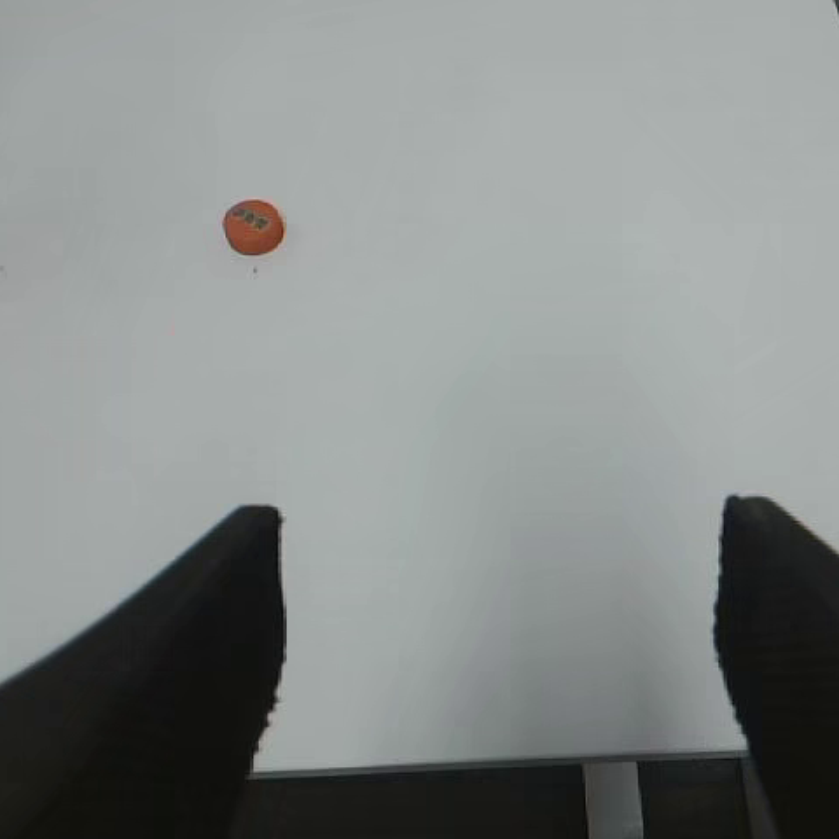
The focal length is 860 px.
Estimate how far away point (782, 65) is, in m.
0.543
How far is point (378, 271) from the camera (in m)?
0.452
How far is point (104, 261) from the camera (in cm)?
45.1
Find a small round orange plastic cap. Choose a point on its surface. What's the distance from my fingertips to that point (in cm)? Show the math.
Where the fingertips would meet: pixel (506, 566), depth ≈ 12.1 cm
Small round orange plastic cap: pixel (252, 222), depth ≈ 45.3 cm
Ahead = object depth - fingertip depth = 45.3 - 12.1 = 33.2 cm
Right of the fingertips ≈ -13.7 cm
Down from the fingertips ≈ -11.2 cm
Straight-line distance = √(ahead² + right² + down²) = √(33.2² + (-13.7)² + (-11.2)²) = 37.6 cm
